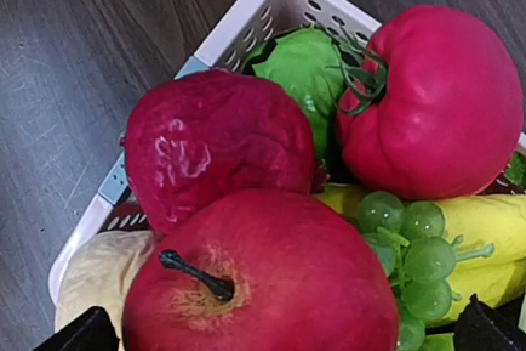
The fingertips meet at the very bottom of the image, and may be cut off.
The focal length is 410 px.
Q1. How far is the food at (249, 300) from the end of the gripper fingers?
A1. roughly 0.7 in

